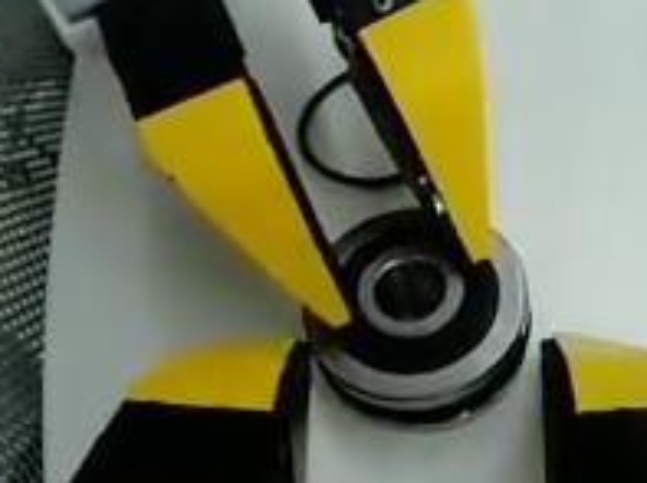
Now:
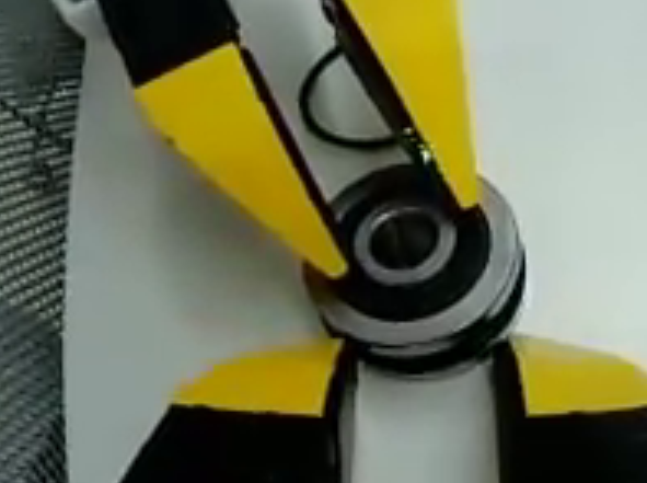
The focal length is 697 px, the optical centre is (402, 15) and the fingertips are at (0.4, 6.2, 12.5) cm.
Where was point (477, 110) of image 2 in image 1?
[495, 160]
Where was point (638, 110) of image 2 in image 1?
out of view
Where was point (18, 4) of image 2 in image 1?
[7, 6]
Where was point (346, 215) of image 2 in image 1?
[350, 259]
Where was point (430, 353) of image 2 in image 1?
[434, 406]
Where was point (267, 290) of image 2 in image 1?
[261, 328]
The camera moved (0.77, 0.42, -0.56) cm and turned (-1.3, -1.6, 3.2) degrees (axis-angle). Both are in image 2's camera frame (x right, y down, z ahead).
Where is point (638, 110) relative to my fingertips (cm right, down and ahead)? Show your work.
Same point in image 1: out of view, so can't triangulate
Depth by eye: about 15.9 cm
Right of the camera: about 5.7 cm
Down from the camera: about 2.3 cm
Offset = (right, down, depth) - fingertips = (5.7, 2.3, 15.9) - (0.4, 6.2, 12.5) = (5.3, -3.9, 3.4) cm
Between the fingers? no
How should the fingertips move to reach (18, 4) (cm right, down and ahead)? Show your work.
Same point in image 1: (7, 6)
Lens distortion: noticeable, but triangulation still works here
Without the rotation = (7, 6) rotated by (1.3, 1.6, -3.2) degrees = (32, 12)
Shift in x = 32 - 18 = 14 px
Pixels from centre = 32 - 402 = -370 px
Depth = (focal length * move right - pixels from centre * move ahead) / shift = (697 * 0.77 - (-370) * (-0.56)) / 14 = (536.69 - 207.2) / 14 = 329.49 / 14 = 23.5 cm
Right of the camera: about -14.5 cm
Down from the camera: about -0.4 cm
Offset = (right, down, depth) - fingertips = (-14.5, -0.4, 23.5) - (0.4, 6.2, 12.5) = (-14.9, -6.6, 11.0) cm
Between the fingers? no
